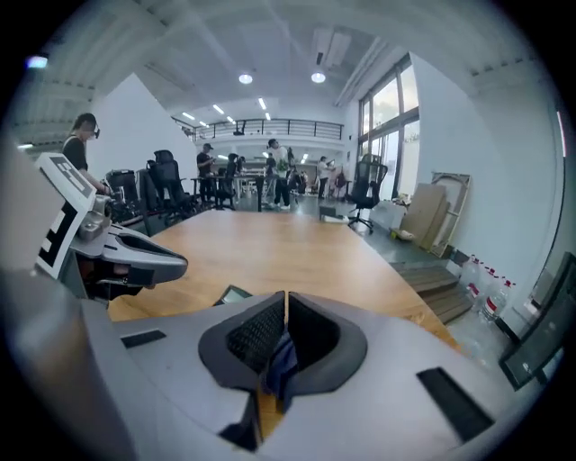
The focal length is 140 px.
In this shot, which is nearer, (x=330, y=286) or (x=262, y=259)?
(x=330, y=286)

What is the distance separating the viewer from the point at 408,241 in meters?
1.80

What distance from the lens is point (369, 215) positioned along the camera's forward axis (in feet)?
9.57

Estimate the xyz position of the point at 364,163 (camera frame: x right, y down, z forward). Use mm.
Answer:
(1153, -965, 1797)

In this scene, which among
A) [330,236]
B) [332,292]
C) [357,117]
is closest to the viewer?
[332,292]

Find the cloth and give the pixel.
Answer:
(282, 361)

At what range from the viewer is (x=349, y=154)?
5.00 meters

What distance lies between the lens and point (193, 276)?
30.9 cm

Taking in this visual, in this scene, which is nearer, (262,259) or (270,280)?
(270,280)

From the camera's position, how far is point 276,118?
517.5cm

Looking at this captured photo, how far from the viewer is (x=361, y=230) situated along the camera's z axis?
7.182ft

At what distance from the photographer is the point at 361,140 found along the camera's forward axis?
14.648ft

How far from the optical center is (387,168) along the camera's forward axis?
69.72 inches

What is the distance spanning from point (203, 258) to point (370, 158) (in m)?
2.33

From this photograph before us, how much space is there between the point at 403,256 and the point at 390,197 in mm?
2439

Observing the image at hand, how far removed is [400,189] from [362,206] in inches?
72.51

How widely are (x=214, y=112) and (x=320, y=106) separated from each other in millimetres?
4909

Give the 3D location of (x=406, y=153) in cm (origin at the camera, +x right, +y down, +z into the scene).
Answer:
(288.7, -179.4, 244.3)
